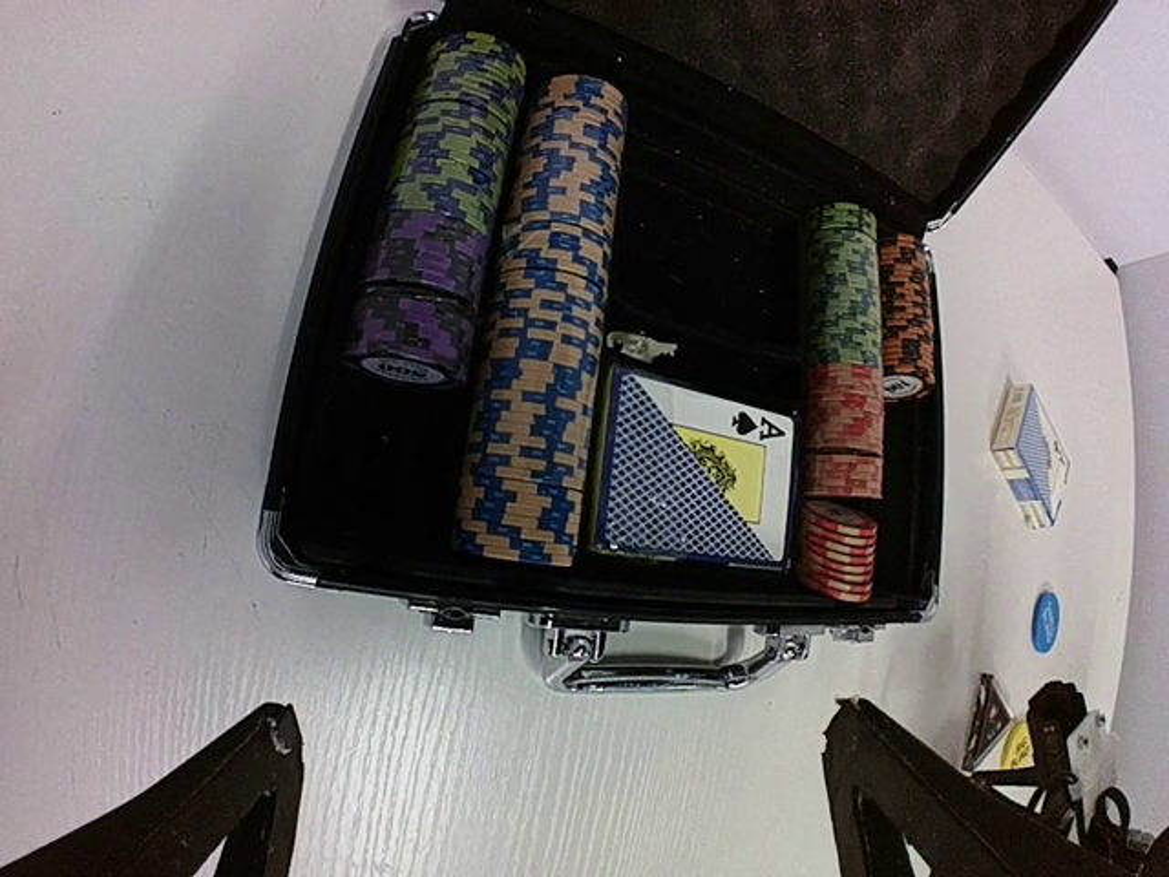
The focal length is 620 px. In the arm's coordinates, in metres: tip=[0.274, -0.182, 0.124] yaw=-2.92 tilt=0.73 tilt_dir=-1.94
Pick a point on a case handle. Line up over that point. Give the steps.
Case handle: pixel (574, 667)
Spot straight below the gripper: (406, 626)
Gap right in the picture ≈ 0.056 m
Gap up in the picture ≈ -0.015 m
Picture right, in the arm's axes = (cos(yaw), sin(yaw)) = (cos(-2.92), sin(-2.92)) = (-0.976, -0.220)
Picture up, in the arm's axes = (-sin(yaw), cos(yaw)) = (0.220, -0.976)
Move = gap right × picture right + gap up × picture up = 0.056 × (-0.976, -0.220) + (-0.015) × (0.220, -0.976) = (-0.058, 0.002) m
Goal = tip + move = (0.274, -0.182) + (-0.058, 0.002) = (0.216, -0.180) m
Distance to move = √((-0.058)² + 0.002²) = 0.058 m
Lined up before the move (within 0.02 m)? 0.058 ≥ 0.02, so no
